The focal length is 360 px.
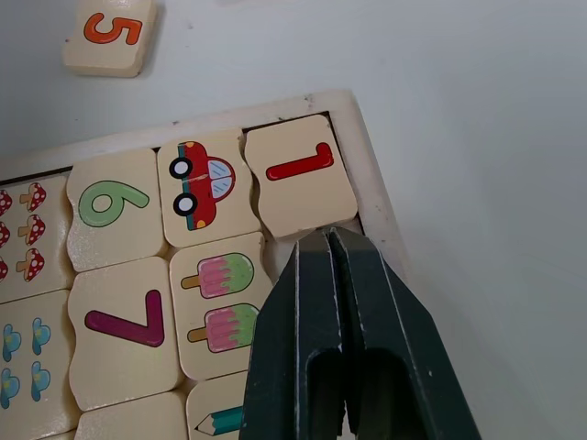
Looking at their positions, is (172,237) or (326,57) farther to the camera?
(326,57)

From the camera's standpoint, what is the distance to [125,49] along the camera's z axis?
13.1cm

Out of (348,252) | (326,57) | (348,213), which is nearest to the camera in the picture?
(348,252)

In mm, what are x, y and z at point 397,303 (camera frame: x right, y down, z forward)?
(19, 16, 66)

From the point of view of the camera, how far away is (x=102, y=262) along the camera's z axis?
10.3 cm

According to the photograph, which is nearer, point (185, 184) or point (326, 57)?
point (185, 184)

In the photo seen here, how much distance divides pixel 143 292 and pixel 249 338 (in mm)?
33

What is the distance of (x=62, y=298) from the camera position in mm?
101

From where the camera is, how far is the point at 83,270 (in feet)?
0.338

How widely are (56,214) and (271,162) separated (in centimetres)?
6.8

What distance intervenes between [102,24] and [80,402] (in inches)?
5.14

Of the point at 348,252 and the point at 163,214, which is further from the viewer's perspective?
the point at 163,214

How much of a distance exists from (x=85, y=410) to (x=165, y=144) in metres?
0.078

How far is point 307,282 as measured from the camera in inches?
2.86

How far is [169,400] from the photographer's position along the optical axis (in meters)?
0.091

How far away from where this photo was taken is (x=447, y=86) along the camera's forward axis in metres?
0.126

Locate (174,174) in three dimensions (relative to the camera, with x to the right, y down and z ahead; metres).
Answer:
(-0.037, -0.014, 0.112)

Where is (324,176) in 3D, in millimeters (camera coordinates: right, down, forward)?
(10, -13, 110)

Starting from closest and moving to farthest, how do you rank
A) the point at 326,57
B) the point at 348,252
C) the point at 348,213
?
the point at 348,252, the point at 348,213, the point at 326,57

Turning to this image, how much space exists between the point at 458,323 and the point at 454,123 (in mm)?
66

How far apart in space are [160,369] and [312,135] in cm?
8.1

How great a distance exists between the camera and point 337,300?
0.221ft

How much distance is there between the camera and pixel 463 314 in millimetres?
101
